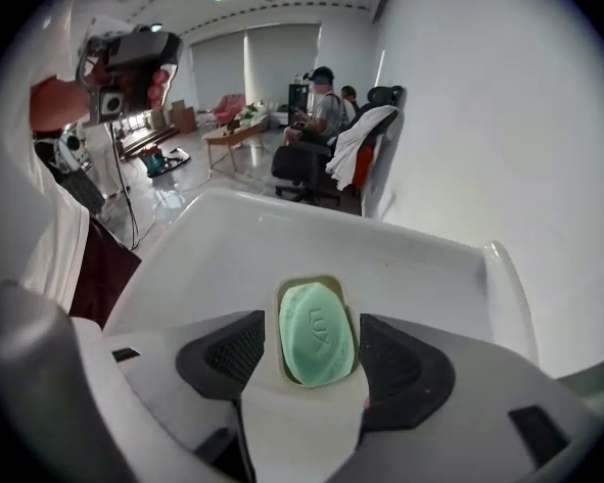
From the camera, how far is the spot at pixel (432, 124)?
0.37 metres, roughly.
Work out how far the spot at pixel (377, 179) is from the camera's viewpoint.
Around 0.99 metres.
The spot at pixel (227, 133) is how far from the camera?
It's 1.50 metres away.
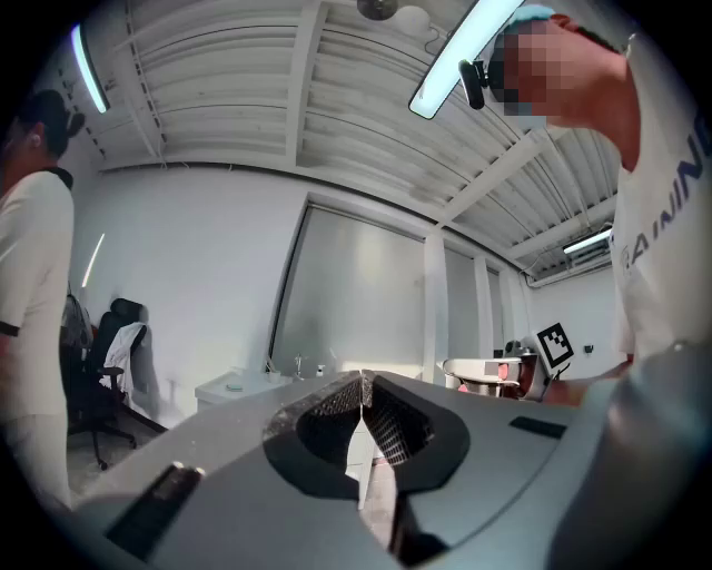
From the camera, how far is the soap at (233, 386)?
0.75 metres, roughly.
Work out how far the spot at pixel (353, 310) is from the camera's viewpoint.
Around 1.57 metres.
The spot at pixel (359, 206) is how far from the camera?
It's 1.72 metres away.
